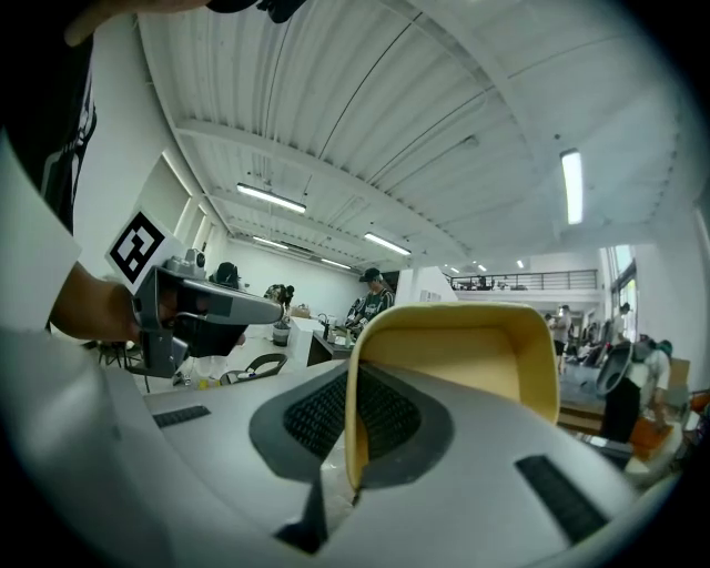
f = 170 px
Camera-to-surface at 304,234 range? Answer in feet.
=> It's roughly 15.5 ft from the lens.
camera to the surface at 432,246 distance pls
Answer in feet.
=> Looks like 12.0 ft.
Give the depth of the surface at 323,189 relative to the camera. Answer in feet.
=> Maybe 8.0 ft.
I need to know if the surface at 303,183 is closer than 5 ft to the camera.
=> no
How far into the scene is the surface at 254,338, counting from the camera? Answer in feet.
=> About 10.7 ft.
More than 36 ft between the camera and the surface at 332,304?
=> no
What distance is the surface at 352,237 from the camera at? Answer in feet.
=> It's about 13.5 ft away.
